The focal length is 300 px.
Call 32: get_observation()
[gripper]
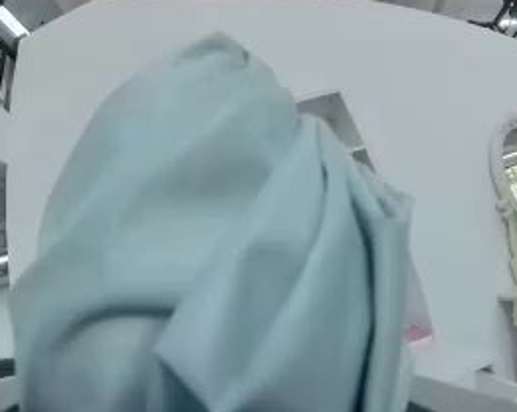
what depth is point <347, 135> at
Approx. 1.39 meters
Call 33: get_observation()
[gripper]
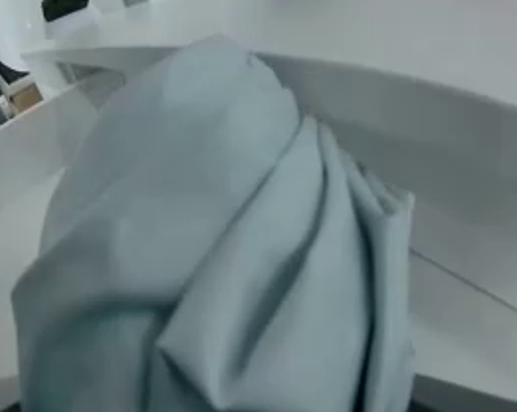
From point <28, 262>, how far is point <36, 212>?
Approx. 0.07 meters
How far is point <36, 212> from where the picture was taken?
Approx. 0.25 meters
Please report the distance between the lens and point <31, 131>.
Approx. 0.27 meters
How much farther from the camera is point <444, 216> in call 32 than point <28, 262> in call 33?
1.17 meters
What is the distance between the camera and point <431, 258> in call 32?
Approx. 1.32 meters
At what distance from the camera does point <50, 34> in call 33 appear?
Approx. 0.74 meters
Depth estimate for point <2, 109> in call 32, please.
Approx. 1.64 meters
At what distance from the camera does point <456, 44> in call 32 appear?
Approx. 1.65 meters
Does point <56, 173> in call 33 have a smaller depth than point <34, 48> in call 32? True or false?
True
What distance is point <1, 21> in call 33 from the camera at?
Approx. 0.63 meters
